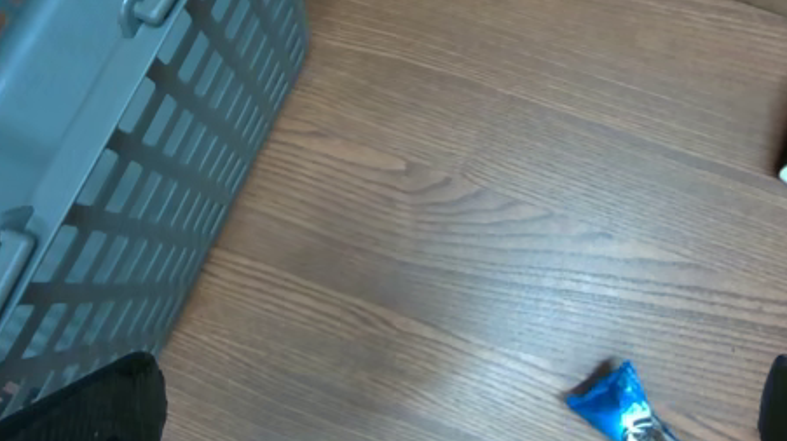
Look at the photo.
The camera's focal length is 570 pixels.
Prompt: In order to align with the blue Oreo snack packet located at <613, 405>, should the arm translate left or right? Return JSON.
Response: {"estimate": "right"}

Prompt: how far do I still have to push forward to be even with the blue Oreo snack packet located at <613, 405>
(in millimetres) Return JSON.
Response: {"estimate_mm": 243}

